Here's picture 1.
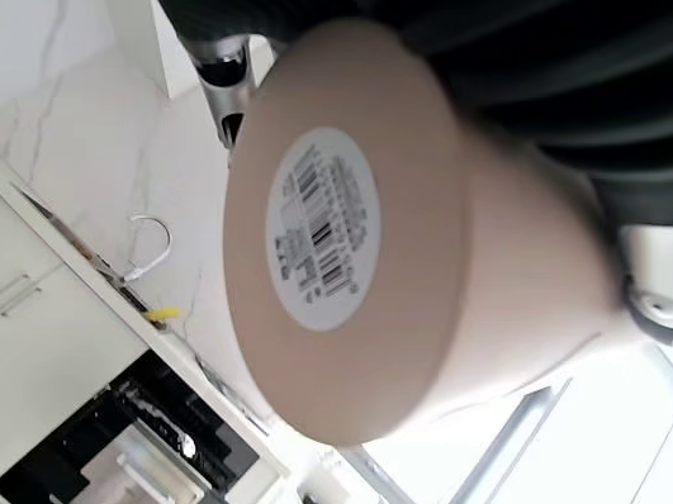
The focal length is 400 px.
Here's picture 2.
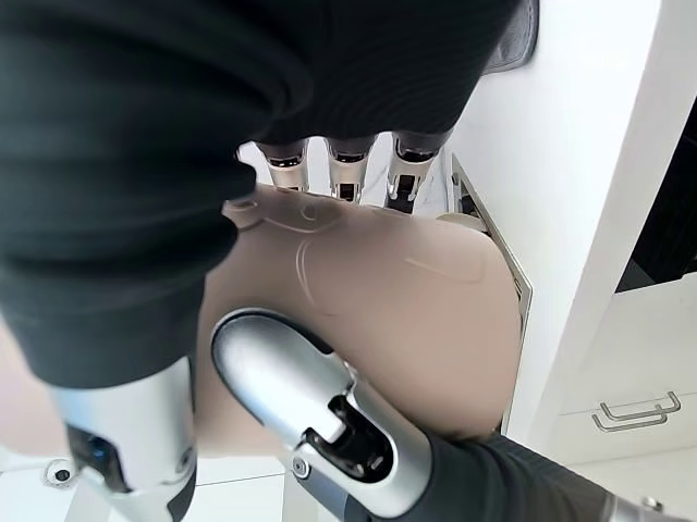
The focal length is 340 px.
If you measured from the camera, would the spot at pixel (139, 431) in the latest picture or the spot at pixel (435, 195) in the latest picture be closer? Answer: The spot at pixel (139, 431) in the latest picture
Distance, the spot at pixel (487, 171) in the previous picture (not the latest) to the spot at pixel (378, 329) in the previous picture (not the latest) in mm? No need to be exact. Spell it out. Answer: Thirty-three millimetres
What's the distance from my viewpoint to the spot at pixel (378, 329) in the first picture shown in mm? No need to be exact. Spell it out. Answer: Seventy-one millimetres
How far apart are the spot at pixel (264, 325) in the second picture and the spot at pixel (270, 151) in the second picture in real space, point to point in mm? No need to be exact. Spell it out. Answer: Sixty-three millimetres
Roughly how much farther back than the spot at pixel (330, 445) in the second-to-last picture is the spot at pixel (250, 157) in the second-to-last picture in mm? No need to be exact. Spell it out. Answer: Twenty millimetres
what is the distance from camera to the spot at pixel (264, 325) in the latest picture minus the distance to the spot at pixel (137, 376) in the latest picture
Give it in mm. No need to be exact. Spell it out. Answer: Thirty-one millimetres
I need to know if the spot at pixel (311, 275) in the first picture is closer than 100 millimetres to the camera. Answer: Yes
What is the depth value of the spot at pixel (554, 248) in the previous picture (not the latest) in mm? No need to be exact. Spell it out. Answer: Seventy millimetres
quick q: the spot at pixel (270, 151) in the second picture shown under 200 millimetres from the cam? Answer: Yes
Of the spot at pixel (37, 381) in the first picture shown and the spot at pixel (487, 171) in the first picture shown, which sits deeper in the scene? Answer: The spot at pixel (37, 381) in the first picture shown
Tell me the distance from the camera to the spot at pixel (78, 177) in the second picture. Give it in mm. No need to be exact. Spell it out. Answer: Forty-seven millimetres
